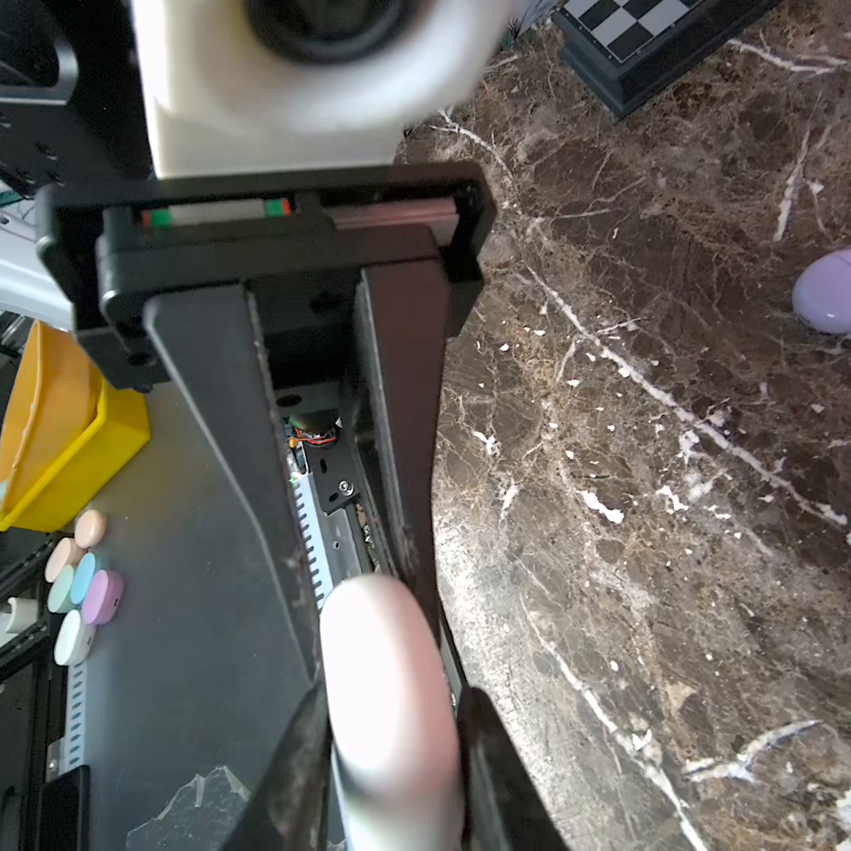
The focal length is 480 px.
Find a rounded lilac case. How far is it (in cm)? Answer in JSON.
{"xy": [850, 299], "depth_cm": 28.3}
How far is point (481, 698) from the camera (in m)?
0.083
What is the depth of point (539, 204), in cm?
44.4
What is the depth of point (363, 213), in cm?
11.6
